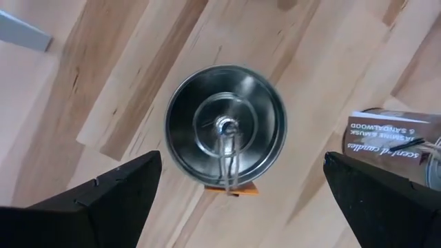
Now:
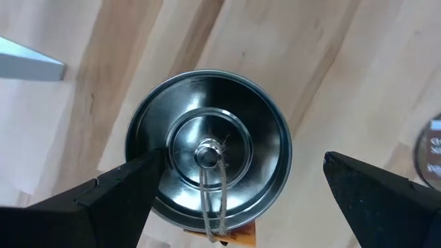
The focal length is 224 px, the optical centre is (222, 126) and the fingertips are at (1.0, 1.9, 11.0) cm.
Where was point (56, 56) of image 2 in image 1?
[44, 29]
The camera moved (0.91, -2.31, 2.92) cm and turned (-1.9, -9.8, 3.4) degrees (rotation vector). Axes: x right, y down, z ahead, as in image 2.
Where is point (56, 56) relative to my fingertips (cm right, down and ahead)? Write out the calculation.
Same point in image 1: (44, 29)
Lens distortion: small
With the camera's turn undone = (44, 29) rotated by (1.9, 9.8, -3.4) degrees = (93, 40)
Parallax in x = 93 - 56 = 37 px
Pixels from centre = 93 - 222 = -129 px
Depth = (focal length * move right - pixels from centre * move ahead) / parallax = (224 * 0.91 - (-129) * 2.92) / 37 = (203.84 - (-376.68)) / 37 = 580.52 / 37 = 15.7 cm
Right of the camera = (x - centre x) * depth / focal length = (56 - 222) * 15.7 / 224 = -11.6 cm
Down from the camera = (y - centre y) * depth / focal length = (56 - 126) * 15.7 / 224 = -4.9 cm
Offset = (right, down, depth) - fingertips = (-11.6, -4.9, 15.7) - (1.0, 1.9, 11.0) = (-12.6, -6.8, 4.7) cm
If I closed now, would that point be between the fingertips? no
